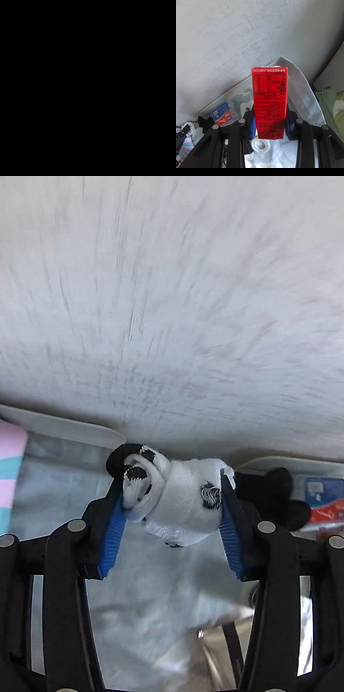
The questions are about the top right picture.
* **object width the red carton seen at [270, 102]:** 3.1cm
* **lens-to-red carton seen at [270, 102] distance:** 7.9cm
